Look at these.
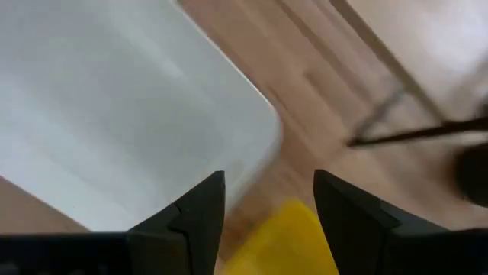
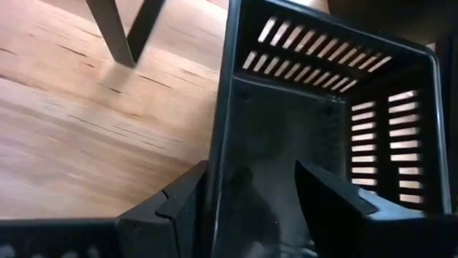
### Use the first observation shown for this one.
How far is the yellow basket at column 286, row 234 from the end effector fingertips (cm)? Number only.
20.6

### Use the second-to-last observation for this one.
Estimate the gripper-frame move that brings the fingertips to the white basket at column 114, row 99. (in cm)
left by 16.3 / up by 0.1 / forward by 17.5

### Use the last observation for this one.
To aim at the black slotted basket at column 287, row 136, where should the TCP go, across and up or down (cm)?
right by 2.1 / up by 0.2

